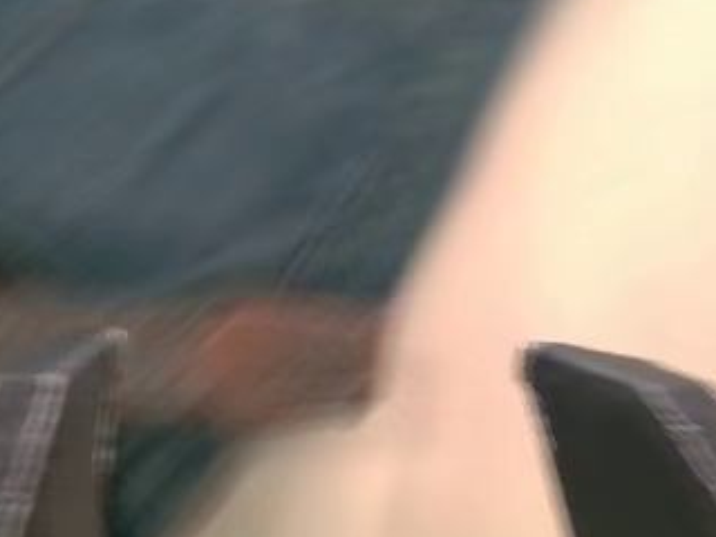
The range from the camera to the spot at x=585, y=388 is 9.1 centimetres.
In this image, the depth of the spot at x=66, y=25 is roughly 28.5 centimetres.
The spot at x=439, y=133 lies at roughly 23.1 centimetres from the camera.
Going straight from the spot at x=708, y=444 to the spot at x=585, y=388 covers 1.8 centimetres.
Looking through the camera, the spot at x=280, y=106 is about 24.7 centimetres away.
Of the spot at x=708, y=444 and the spot at x=191, y=92, the lower depth value goes to the spot at x=708, y=444.
